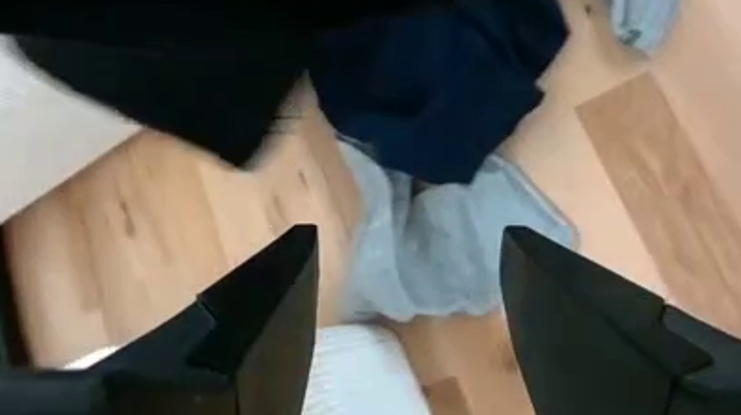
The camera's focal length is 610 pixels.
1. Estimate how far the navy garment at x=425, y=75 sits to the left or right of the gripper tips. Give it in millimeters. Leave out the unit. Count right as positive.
27
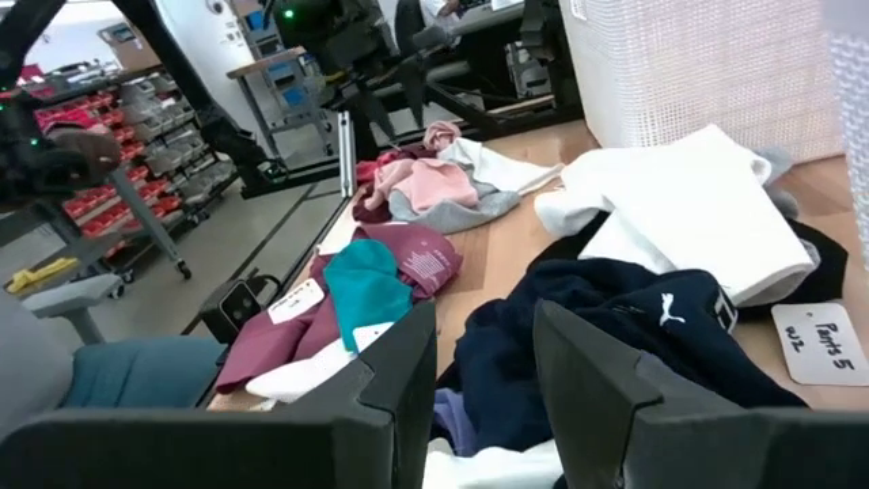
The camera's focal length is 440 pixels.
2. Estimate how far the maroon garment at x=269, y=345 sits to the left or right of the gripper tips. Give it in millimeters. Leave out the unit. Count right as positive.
-151
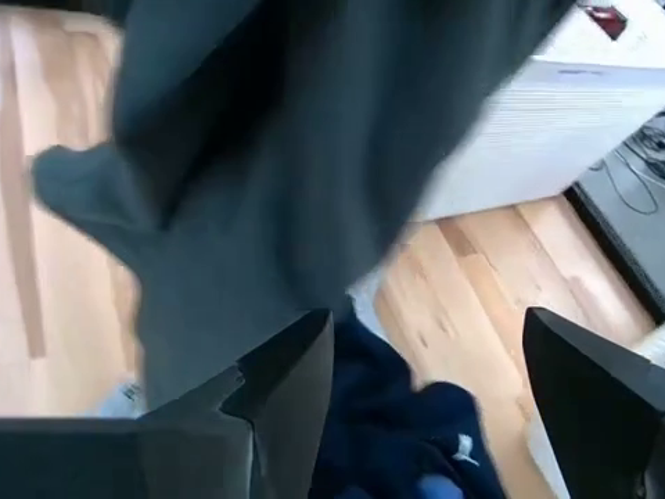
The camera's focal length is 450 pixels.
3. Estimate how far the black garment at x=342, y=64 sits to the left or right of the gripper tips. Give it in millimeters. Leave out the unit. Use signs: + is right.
-20
